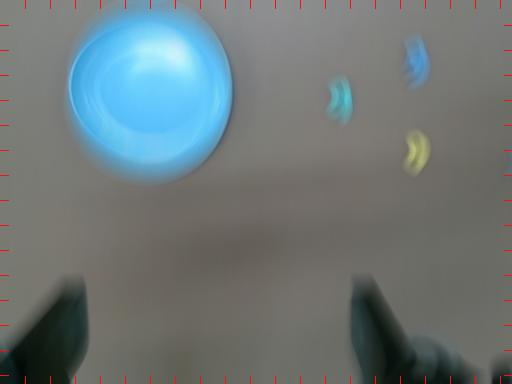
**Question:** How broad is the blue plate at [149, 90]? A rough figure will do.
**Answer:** Approx. 20 cm

